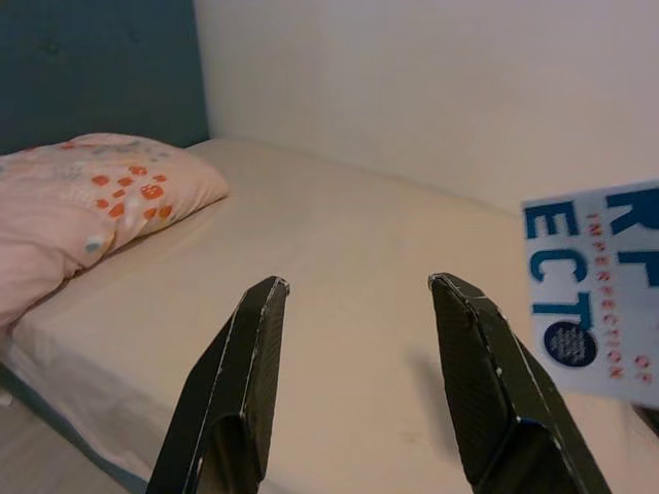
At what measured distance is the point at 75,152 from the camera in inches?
34.54

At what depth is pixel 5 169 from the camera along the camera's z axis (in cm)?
79.3

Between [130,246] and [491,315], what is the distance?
87.4 centimetres

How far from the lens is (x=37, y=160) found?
0.835 meters

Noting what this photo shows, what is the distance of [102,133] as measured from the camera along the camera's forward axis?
1030 mm

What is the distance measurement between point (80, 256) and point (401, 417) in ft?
2.006

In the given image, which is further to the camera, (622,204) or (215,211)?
(215,211)

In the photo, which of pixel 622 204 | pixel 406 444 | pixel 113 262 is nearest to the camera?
pixel 622 204

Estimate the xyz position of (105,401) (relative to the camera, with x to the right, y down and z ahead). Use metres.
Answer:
(-0.336, 0.228, 0.609)

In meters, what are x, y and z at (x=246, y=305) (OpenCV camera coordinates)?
(-0.020, 0.013, 0.092)

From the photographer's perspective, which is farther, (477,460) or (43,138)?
(43,138)

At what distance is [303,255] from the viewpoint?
0.804 meters

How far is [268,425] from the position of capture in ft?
0.279

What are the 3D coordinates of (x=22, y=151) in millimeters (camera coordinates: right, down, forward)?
(-656, -195, 872)

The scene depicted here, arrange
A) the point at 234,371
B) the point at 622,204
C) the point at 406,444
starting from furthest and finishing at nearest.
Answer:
the point at 406,444
the point at 622,204
the point at 234,371

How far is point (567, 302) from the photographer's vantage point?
0.992 feet

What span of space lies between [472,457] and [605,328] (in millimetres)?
258

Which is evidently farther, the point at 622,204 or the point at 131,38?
the point at 131,38

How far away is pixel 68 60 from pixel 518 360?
3.679ft

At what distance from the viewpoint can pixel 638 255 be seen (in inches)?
10.69

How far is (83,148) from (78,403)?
53.8 centimetres

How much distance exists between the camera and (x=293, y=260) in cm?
79.2
